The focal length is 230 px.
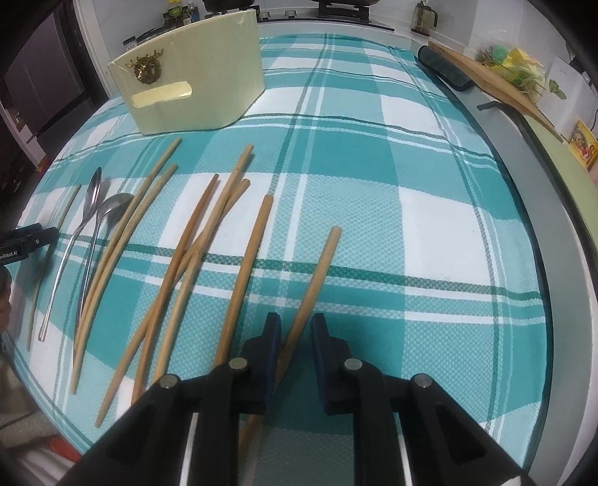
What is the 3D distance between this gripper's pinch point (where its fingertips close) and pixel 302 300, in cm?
1.3

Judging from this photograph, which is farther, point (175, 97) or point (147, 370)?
point (175, 97)

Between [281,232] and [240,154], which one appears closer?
[281,232]

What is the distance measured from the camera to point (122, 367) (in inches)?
4.30

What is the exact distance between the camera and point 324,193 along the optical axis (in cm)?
16.2

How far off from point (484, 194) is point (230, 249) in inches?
9.20

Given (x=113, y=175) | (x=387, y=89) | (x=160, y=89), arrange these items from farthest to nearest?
(x=387, y=89), (x=113, y=175), (x=160, y=89)

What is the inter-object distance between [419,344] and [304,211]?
11.4 centimetres

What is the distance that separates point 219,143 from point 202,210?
0.276ft

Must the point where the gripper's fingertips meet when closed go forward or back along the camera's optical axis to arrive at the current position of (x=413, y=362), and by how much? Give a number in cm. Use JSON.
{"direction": "back", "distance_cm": 2.0}

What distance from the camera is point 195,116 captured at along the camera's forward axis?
0.192 meters

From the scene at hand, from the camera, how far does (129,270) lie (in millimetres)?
142

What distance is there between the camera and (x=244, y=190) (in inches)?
6.55

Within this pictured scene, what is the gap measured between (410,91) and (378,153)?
20.1 centimetres

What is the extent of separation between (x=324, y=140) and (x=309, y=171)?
0.045 m

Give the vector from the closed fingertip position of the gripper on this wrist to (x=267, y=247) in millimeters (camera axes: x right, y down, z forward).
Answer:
(-18, -43, 16)

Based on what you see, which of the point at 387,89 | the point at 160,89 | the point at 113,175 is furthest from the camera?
the point at 387,89

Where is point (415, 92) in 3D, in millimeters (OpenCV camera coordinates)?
(186, -258, 249)

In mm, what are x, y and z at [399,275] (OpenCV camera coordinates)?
(65, 10, 133)

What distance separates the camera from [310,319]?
0.125m

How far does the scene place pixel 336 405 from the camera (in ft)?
0.204

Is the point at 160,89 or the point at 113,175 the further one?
the point at 113,175

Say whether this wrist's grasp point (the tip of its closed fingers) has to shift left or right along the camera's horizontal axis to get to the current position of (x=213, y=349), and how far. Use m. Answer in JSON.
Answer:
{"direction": "left", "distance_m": 0.048}

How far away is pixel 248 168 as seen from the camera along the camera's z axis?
0.177 metres

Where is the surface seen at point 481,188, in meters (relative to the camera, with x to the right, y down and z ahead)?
(0.185, -0.069, 0.163)

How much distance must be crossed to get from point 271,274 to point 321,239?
0.039 metres

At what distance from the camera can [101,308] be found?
12.9cm
